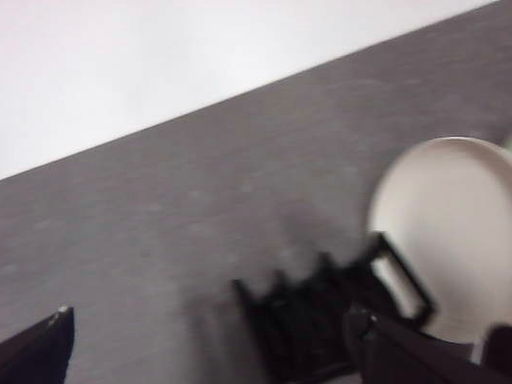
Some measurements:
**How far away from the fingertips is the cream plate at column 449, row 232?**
roughly 409 millimeters

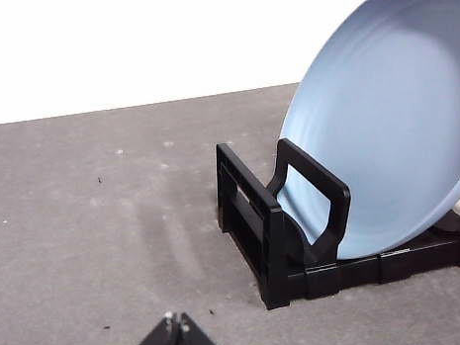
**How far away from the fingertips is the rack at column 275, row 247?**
roughly 165 millimeters

